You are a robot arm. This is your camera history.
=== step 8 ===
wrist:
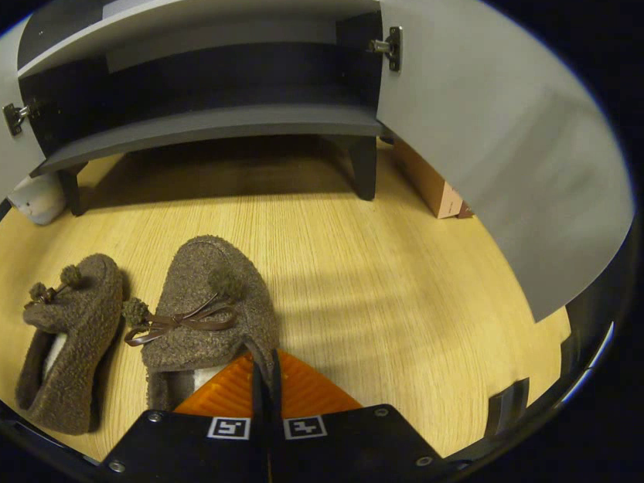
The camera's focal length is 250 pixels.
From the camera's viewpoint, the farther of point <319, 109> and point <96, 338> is point <319, 109>.
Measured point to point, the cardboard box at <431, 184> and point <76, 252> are 53 cm apart.
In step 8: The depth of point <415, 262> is 28 cm.
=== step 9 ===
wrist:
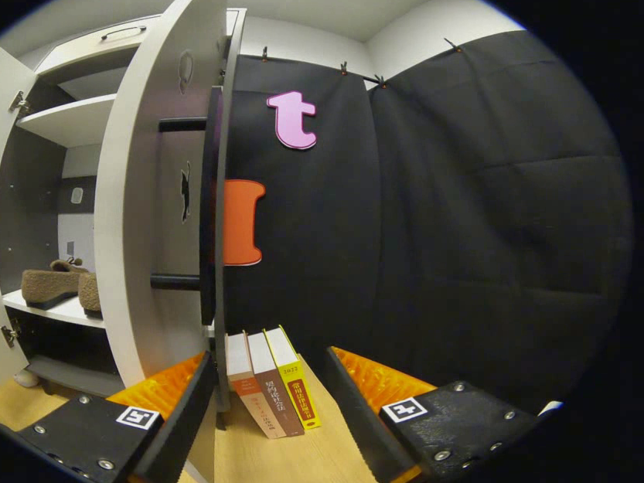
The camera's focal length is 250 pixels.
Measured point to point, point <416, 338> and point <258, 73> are 126 cm apart.
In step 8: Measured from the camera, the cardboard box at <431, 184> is 34 cm away.
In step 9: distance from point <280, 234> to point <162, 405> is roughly 69 cm
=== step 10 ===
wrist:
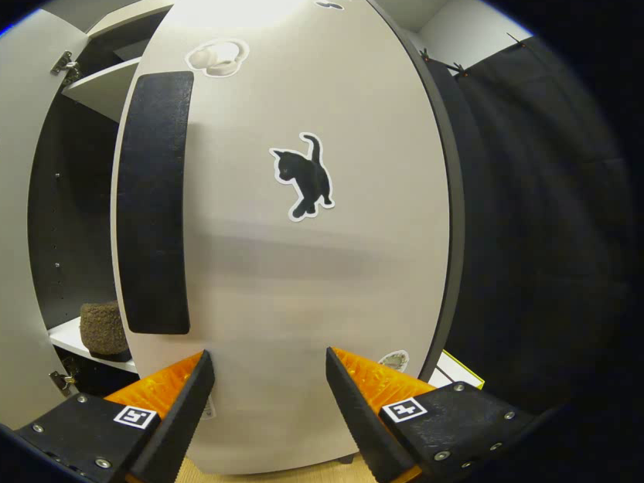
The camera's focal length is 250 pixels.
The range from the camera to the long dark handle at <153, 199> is 10 cm.
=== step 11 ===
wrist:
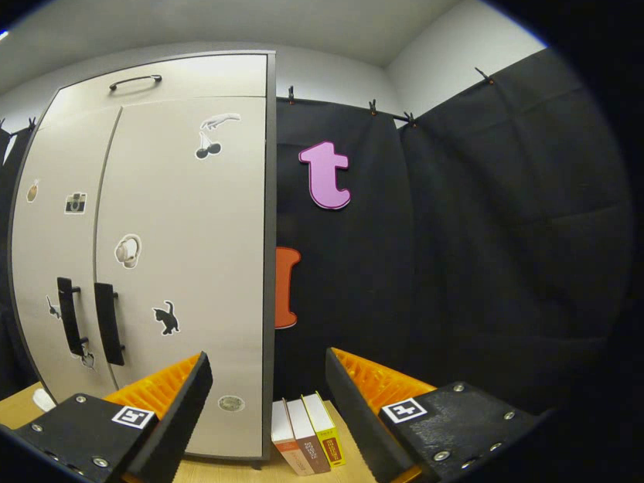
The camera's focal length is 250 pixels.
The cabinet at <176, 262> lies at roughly 28 cm from the camera.
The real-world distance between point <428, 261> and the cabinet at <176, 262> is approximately 84 cm.
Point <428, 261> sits 87 cm from the camera.
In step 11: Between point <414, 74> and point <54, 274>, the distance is 220 cm.
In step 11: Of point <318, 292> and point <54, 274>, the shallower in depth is point <54, 274>.
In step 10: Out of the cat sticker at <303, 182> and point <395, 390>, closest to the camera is point <395, 390>.
